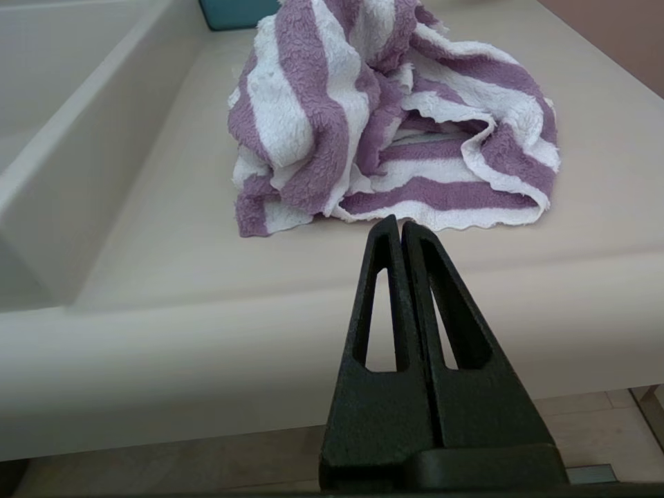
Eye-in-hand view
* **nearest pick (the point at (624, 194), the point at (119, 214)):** The point at (624, 194)
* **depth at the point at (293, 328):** 20 centimeters
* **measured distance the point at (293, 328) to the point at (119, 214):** 15 centimeters
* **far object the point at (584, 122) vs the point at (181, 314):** The point at (584, 122)
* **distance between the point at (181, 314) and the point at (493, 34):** 38 centimeters
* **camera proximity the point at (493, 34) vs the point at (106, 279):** The point at (106, 279)
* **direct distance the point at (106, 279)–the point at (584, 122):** 32 centimeters
